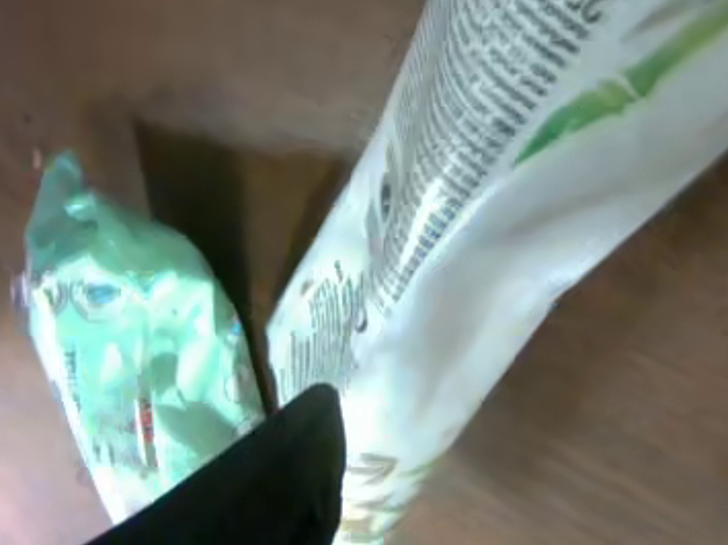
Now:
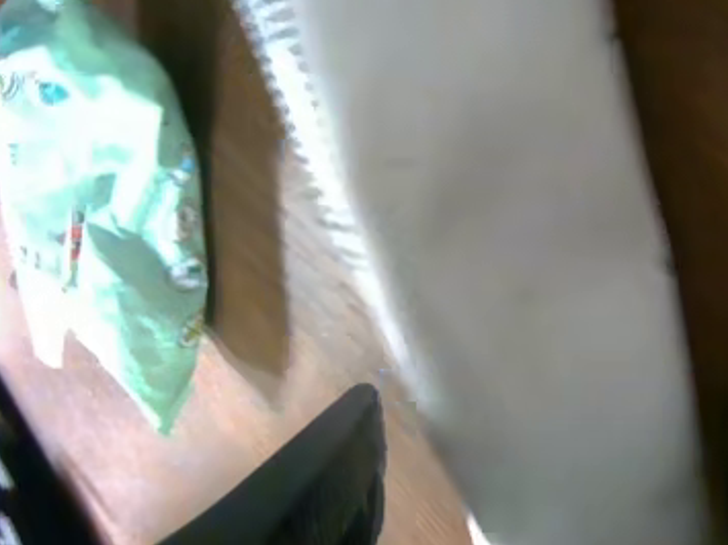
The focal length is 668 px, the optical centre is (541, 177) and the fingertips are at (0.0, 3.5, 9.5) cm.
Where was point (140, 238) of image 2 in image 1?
[207, 408]
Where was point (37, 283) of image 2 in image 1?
[115, 477]
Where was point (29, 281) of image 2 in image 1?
[106, 477]
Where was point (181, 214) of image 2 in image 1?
[237, 375]
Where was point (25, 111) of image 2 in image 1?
[78, 318]
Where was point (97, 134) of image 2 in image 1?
[151, 322]
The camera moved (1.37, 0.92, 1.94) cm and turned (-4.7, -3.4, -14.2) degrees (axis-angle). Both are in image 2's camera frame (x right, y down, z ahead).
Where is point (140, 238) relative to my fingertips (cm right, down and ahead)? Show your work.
Match in image 1: (207, 408)
Lens distortion: small
Without the rotation = (207, 408) rotated by (4.7, 3.4, 14.2) degrees = (223, 264)
Shift in x = 223 − 140 = 83 px
Pixels from centre = 223 − 541 = -318 px
Depth = (focal length × move right − pixels from centre × move ahead) ÷ shift = (668 × 1.37 − (-318) × 1.94) ÷ 83 = (915.16 − (-616.92)) ÷ 83 = 1532.08 ÷ 83 = 18.5 cm
Right of the camera ≈ -11.3 cm
Down from the camera ≈ 1.7 cm
Offset = (right, down, depth) − fingertips = (-11.3, 1.7, 18.5) − (0.0, 3.5, 9.5) = (-11.3, -1.8, 9.0) cm
Between the fingers? no
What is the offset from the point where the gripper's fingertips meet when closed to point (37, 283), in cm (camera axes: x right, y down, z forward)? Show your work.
Match in image 1: (115, 477)
Lens distortion: small
Without the rotation = (115, 477) rotated by (4.7, 3.4, 14.2) degrees = (129, 304)
Shift in x = 129 − 37 = 92 px
Pixels from centre = 129 − 541 = -412 px
Depth = (focal length × move right − pixels from centre × move ahead) ÷ shift = (668 × 1.37 − (-412) × 1.94) ÷ 92 = (915.16 − (-799.28)) ÷ 92 = 1714.44 ÷ 92 = 18.6 cm
Right of the camera ≈ -14.2 cm
Down from the camera ≈ 3.0 cm
Offset = (right, down, depth) − fingertips = (-14.2, 3.0, 18.6) − (0.0, 3.5, 9.5) = (-14.2, -0.5, 9.1) cm
Between the fingers? no
